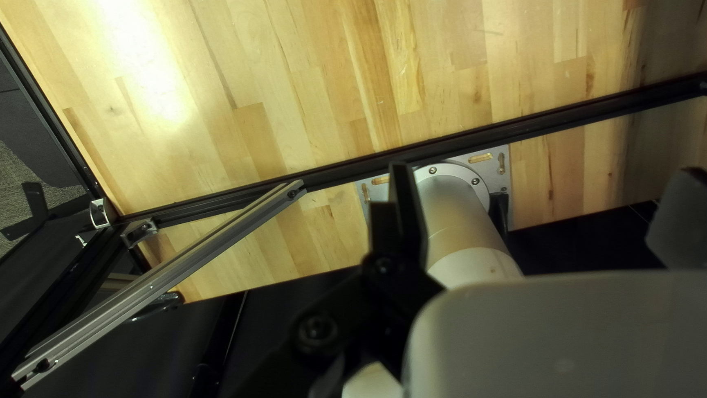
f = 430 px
The spot at (416,367): more than 9.2cm from the lens or not? (Y/N) N
Distance of the spot at (275,3) from the lens (centimetres)? 42.3cm
Depth reading at the spot at (537,168) (centimetres)? 52.4cm
Compute the depth of the spot at (66,238) in camera coordinates. (in centimetres) 53.6cm
